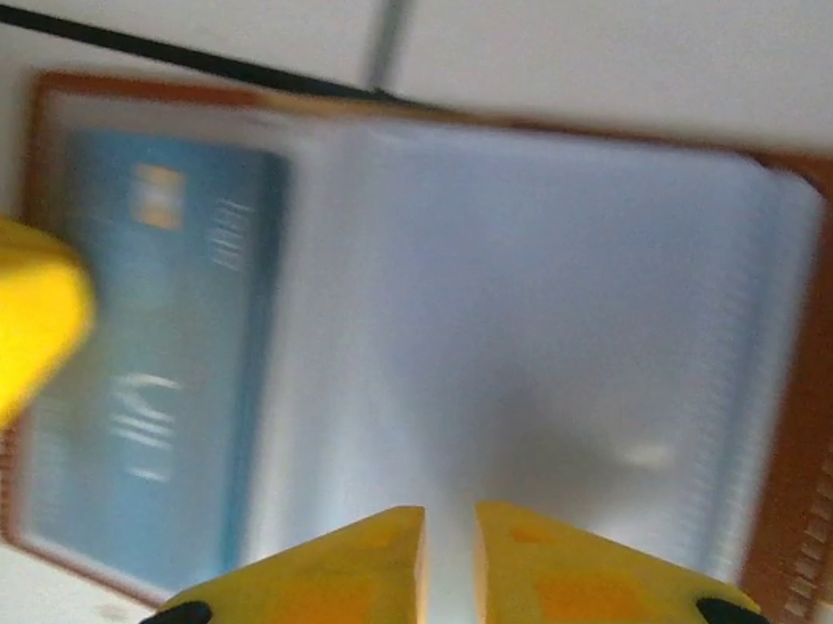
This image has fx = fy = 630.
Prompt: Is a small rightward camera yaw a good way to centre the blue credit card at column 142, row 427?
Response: No

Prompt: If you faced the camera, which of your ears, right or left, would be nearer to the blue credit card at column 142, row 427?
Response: Right

